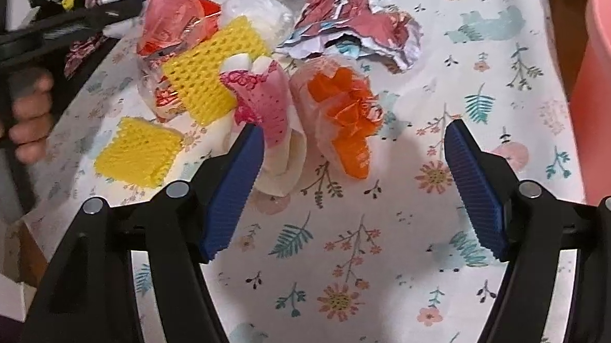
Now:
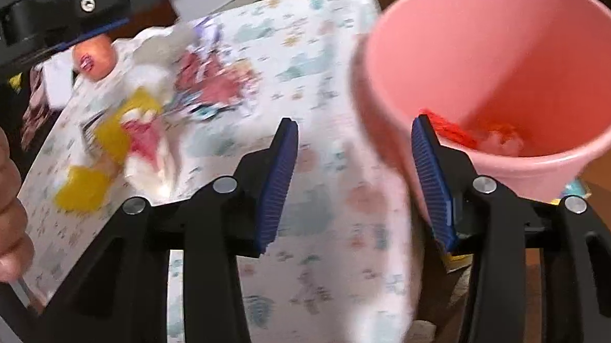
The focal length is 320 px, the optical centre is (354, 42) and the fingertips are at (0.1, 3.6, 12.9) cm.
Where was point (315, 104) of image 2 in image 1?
[511, 81]
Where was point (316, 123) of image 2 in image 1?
[520, 106]
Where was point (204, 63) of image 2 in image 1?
[340, 2]
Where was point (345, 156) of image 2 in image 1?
[570, 159]
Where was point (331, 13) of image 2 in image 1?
out of view
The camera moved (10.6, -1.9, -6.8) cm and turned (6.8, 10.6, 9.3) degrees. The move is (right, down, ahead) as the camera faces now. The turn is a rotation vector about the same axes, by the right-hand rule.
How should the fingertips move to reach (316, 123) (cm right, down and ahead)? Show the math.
In image 1: (520, 106)
Lens distortion: too large to triangulate
Depth by eye: about 25.5 cm
Right of the camera: about -3.1 cm
Down from the camera: about 6.7 cm
From the fingertips = (right, down, depth) - fingertips = (-3.1, 6.7, 25.5) - (0.1, 3.6, 12.9) = (-3.2, 3.1, 12.6) cm
Between the fingers? no
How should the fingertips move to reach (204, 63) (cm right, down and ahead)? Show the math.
In image 1: (340, 2)
Lens distortion: too large to triangulate
Depth by eye: about 33.3 cm
Right of the camera: about -16.9 cm
Down from the camera: about 2.4 cm
From the fingertips = (right, down, depth) - fingertips = (-16.9, 2.4, 33.3) - (0.1, 3.6, 12.9) = (-17.0, -1.2, 20.4) cm
Between the fingers? no
